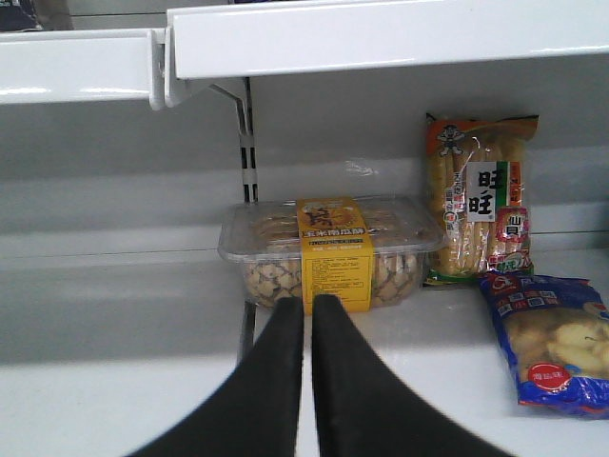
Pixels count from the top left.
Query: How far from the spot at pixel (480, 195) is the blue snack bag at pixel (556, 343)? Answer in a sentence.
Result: The distance is about 7.4 inches.
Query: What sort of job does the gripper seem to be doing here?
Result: Handling packaged snacks on a shelf
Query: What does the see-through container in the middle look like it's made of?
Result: Clear plastic
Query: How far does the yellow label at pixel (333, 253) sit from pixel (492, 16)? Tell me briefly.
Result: Close to 11.4 inches.
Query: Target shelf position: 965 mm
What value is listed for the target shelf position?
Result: 965 mm
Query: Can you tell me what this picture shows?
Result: A white shelf holds a clear container with a yellow label, an upright red and gold snack bag and a blue package lying flat, with a dark gripper shape in the foreground.
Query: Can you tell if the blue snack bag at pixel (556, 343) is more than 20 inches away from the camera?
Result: No
